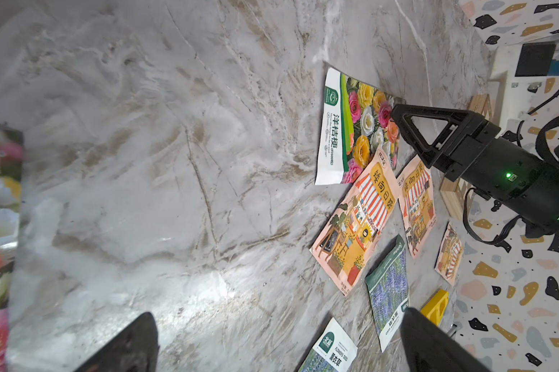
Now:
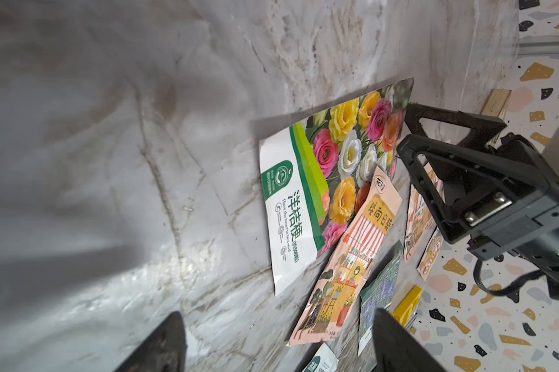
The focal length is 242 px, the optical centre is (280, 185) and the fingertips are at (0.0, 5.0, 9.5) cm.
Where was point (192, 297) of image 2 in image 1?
[220, 249]
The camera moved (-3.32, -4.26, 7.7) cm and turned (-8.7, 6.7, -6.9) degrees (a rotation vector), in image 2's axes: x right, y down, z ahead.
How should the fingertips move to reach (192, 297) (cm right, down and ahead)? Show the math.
Same point in image 1: (220, 249)
Lens distortion: small
Corrected for the turn = (220, 249) rotated by (8.7, -6.7, 6.9) degrees = (186, 203)
Parallax in y = 203 − 297 = -94 px
Pixels from centre = 203 − 185 = 18 px
Depth = (focal length × move down − pixels from centre × move ahead) / parallax = (242 × (-4.26) − 18 × 7.7) / (-94) = (-1030.92 − 138.6) / (-94) = -1169.52 / (-94) = 12.4 cm
Right of the camera ≈ -4.5 cm
Down from the camera ≈ 5.4 cm
From the fingertips = (right, down, depth) − fingertips = (-4.5, 5.4, 12.4) − (0.0, 5.0, 9.5) = (-4.5, 0.4, 2.9) cm
Between the fingers? no
